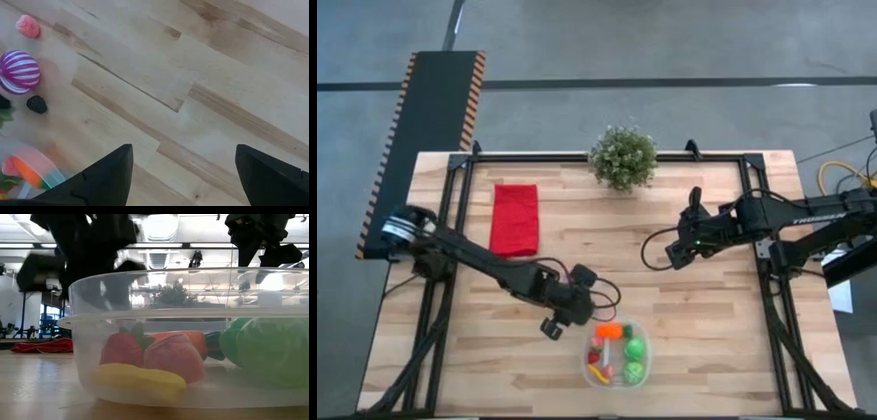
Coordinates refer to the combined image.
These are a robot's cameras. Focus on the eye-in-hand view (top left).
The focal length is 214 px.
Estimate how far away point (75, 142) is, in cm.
30.6
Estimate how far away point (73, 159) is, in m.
0.309
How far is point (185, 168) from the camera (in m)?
0.269
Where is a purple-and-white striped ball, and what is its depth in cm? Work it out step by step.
Pixel: (18, 72)
Edge pixels: (11, 51), (24, 93)
Apparent size = √((24 - 11)² + (93 - 51)²) = 44 px
Actual size ≈ 5.7 cm
Distance from the camera = focal length × actual size / apparent size = 214 × 5.7 / 44 = 27.7 cm
